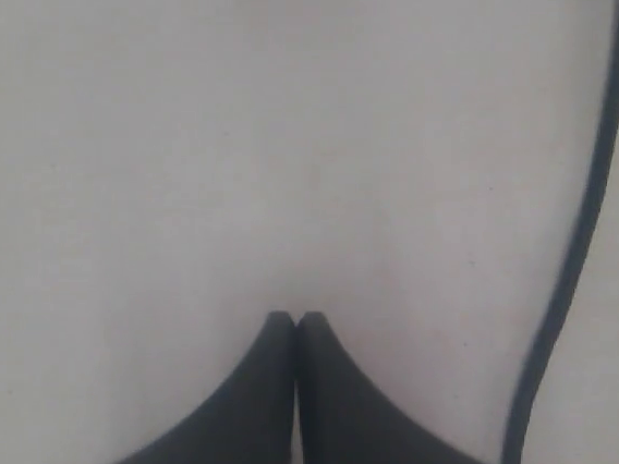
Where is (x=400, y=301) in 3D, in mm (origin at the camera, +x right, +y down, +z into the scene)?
(39, 30, 232)

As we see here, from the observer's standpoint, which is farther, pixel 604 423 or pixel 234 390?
pixel 604 423

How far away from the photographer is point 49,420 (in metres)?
0.226

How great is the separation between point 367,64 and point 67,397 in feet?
0.649

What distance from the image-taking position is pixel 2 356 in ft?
0.755

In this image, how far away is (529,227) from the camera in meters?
0.237

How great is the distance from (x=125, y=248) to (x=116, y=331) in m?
0.036

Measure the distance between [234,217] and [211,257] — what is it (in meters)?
0.021

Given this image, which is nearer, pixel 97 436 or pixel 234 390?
pixel 234 390

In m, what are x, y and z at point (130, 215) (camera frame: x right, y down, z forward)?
(-0.081, -0.008, 0.240)

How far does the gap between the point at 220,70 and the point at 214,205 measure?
6.6cm

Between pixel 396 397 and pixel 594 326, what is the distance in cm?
8.8

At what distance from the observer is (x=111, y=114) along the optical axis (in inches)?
9.78

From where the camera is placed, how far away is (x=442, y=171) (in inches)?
9.52

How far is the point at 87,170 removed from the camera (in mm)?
244

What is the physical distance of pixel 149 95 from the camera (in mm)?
250

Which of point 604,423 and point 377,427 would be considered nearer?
point 377,427

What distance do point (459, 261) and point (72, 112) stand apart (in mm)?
189

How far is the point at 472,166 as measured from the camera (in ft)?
0.794

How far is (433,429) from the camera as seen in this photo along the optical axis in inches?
8.83

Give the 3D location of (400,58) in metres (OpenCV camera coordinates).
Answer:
(0.043, -0.082, 0.251)
